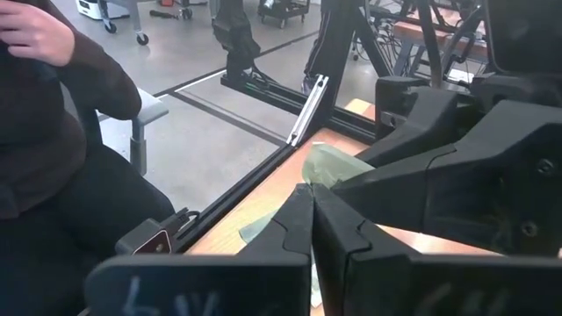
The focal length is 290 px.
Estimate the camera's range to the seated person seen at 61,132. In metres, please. 0.634 m.
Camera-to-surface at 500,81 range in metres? 0.131 m.
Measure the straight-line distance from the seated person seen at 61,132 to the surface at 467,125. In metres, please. 0.764 m.
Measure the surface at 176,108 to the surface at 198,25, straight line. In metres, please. 2.744 m.
